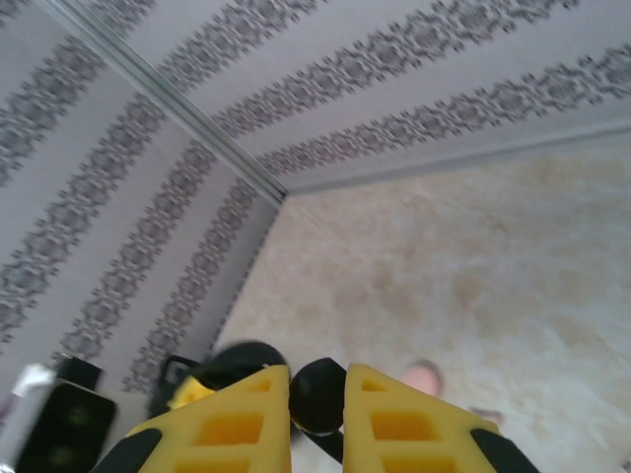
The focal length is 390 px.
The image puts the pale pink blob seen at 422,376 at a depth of 46.6 cm.
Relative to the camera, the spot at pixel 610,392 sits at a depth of 34.5 cm.
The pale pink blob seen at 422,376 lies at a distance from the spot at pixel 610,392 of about 18.4 cm.
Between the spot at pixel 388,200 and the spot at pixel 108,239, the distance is 51.7 cm.
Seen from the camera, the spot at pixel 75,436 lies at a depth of 18.2 cm.
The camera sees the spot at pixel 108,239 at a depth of 71.3 cm.
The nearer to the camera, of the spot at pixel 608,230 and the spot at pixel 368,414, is the spot at pixel 368,414.
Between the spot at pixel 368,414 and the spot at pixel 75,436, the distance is 17.8 cm.
